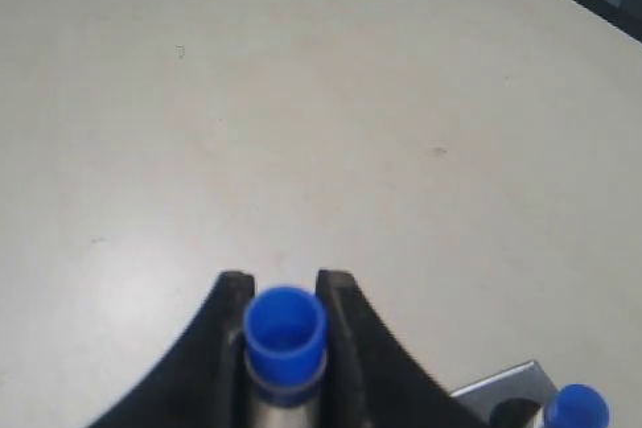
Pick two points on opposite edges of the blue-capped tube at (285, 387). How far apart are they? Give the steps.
Physical size ≈ 1.0 cm
Edge pixels: (250, 387), (319, 387)
Apparent size = 319 − 250 = 69 px
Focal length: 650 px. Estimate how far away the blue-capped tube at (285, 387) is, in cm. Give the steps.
Depth = focal length × physical size ÷ apparent size = 650 × 1.0 ÷ 69 = 9.4 cm
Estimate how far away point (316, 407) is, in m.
0.104
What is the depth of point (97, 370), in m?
0.296
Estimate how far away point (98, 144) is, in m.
0.422
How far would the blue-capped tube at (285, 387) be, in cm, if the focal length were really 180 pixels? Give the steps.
Depth = focal length × physical size ÷ apparent size = 180 × 1.0 ÷ 69 = 2.6 cm
